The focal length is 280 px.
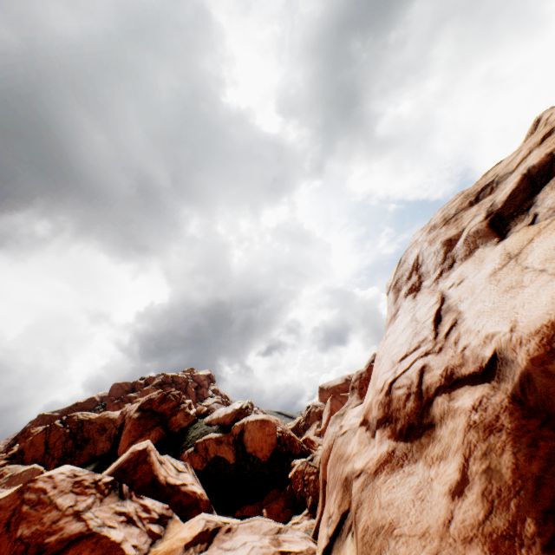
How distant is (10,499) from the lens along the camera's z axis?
39.9 feet

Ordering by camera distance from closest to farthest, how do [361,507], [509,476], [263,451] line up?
[509,476] → [361,507] → [263,451]

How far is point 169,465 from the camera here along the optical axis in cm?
1989

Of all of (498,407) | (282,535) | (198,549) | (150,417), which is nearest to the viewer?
(498,407)

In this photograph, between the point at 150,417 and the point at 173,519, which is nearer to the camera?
the point at 173,519

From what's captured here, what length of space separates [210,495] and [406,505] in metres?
36.4

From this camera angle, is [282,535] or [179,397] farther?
[179,397]

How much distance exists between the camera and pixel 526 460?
381 cm

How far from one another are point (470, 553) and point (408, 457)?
2.38 metres

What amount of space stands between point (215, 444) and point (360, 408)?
35.3m

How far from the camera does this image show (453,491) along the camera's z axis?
4539 millimetres

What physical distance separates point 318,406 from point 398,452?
255ft

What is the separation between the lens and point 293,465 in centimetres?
3316

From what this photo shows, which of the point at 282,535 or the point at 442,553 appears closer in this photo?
the point at 442,553

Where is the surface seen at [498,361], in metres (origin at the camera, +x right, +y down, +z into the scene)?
(3.89, 1.47, 4.89)

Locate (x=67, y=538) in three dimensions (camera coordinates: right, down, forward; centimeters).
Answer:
(-822, 1022, 1085)

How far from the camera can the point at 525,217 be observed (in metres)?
7.82

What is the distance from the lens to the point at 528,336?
438 centimetres

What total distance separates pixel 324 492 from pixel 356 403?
6292 millimetres

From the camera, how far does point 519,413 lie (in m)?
4.32

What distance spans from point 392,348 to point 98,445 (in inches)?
2670

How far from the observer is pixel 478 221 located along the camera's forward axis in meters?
9.23

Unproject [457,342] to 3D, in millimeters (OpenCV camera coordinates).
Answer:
(4152, 1491, 6402)
